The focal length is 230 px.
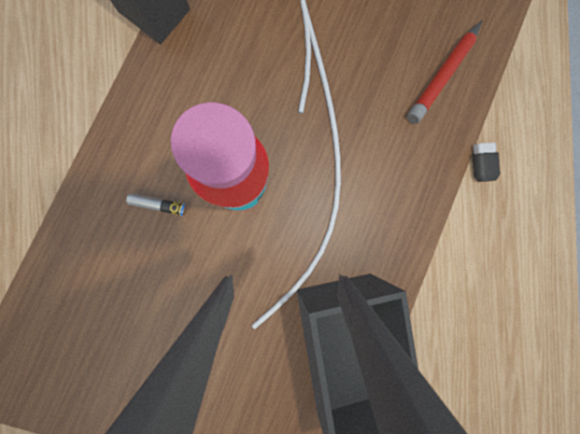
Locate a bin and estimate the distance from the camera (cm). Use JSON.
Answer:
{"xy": [343, 354], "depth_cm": 21.3}

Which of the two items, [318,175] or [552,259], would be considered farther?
[552,259]

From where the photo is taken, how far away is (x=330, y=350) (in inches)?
8.33

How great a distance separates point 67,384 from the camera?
185mm

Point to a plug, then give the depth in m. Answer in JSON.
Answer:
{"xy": [486, 162], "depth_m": 0.225}

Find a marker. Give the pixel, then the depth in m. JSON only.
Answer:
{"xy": [443, 76], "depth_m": 0.216}

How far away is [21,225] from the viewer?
181mm

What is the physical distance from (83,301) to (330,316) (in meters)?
0.21

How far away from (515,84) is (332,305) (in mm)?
307

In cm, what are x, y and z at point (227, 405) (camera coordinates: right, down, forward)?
(-5.5, 16.7, 20.2)

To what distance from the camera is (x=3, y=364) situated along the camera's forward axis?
179mm

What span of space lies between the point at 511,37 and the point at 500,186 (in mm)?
161

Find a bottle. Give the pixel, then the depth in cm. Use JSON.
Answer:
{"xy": [220, 156], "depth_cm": 8.3}

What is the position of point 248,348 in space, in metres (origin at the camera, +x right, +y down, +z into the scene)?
(-0.037, 0.118, 0.205)

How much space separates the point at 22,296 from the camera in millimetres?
181

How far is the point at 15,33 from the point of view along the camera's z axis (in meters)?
0.18

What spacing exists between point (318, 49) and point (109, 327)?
1.001 feet

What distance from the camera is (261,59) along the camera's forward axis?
206 millimetres

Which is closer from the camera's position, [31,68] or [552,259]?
[31,68]

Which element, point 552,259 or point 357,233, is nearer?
point 357,233

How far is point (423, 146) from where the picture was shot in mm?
228

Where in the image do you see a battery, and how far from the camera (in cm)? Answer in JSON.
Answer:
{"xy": [157, 203], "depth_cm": 18.4}
